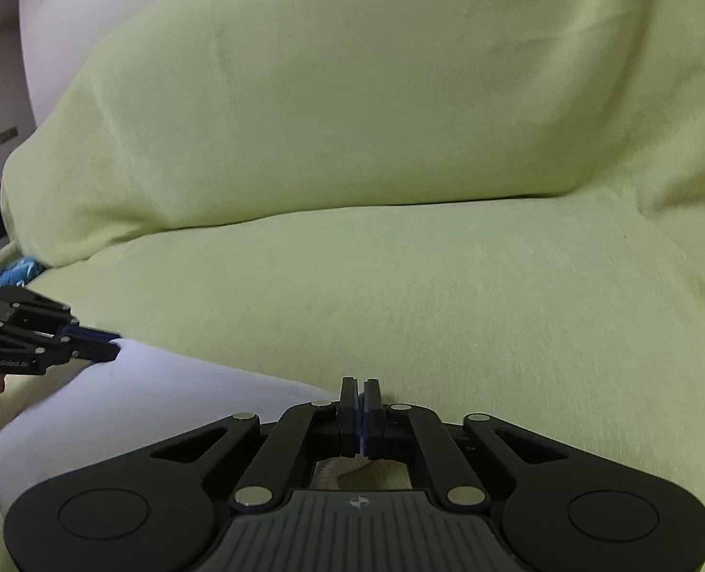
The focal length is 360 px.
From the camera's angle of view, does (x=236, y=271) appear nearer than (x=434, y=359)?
No

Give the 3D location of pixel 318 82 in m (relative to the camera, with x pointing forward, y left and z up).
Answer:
(0.389, 0.043, 0.253)

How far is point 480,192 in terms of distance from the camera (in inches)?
16.75

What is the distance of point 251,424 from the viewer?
0.083m

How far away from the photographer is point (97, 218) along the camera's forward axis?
687 millimetres

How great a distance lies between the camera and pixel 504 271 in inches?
10.82

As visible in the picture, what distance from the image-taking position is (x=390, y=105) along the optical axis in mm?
383

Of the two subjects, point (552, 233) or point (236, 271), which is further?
point (236, 271)

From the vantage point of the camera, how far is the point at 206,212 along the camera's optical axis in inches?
22.23

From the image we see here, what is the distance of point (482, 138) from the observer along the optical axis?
1.223ft

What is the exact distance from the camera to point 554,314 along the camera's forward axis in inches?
8.52

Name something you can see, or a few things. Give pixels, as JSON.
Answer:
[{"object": "white cloth", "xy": [148, 402]}]

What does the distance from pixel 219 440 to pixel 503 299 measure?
0.223 meters

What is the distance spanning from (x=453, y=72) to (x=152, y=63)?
46.5cm

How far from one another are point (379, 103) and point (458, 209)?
16.1 centimetres

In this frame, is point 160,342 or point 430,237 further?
point 430,237

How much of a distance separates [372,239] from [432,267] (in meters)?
0.098

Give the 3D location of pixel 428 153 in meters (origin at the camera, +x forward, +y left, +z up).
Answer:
(0.407, -0.091, 0.163)
